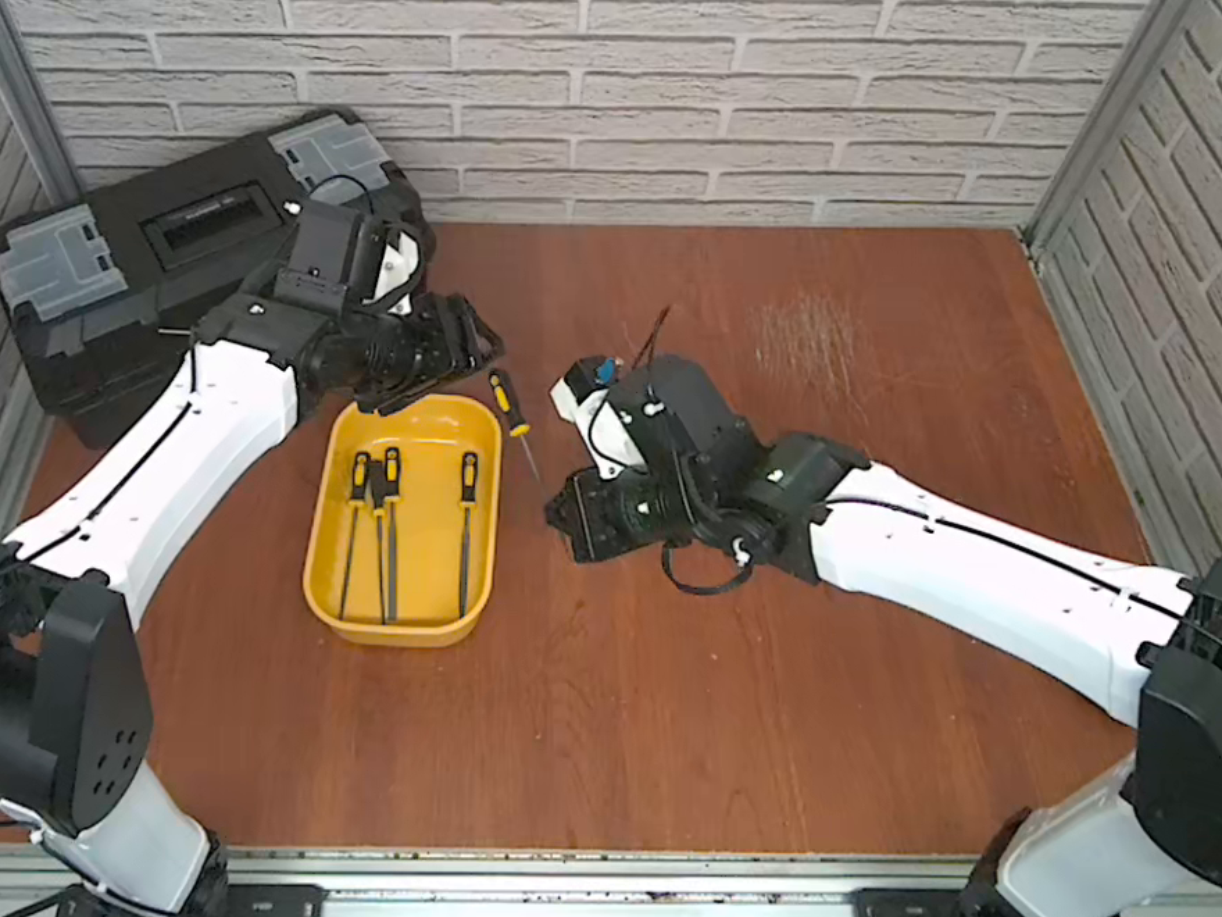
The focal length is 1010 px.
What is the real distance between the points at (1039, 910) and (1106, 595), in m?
0.283
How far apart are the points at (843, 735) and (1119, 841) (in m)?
0.334
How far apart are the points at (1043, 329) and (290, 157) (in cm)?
86.2
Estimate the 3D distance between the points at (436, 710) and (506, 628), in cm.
9.3
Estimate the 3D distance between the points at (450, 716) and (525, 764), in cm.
7.8
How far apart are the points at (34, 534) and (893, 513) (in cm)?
44.5
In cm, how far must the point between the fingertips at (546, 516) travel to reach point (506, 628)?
14.8
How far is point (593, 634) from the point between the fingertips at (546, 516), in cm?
15.7
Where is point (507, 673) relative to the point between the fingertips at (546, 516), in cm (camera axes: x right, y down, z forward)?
-3.2, 15.0, 6.0
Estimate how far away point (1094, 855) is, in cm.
56.5
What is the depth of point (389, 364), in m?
0.736
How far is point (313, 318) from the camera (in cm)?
63.1
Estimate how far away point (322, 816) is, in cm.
81.7
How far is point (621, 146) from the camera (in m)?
1.178
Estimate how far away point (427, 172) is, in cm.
121.5
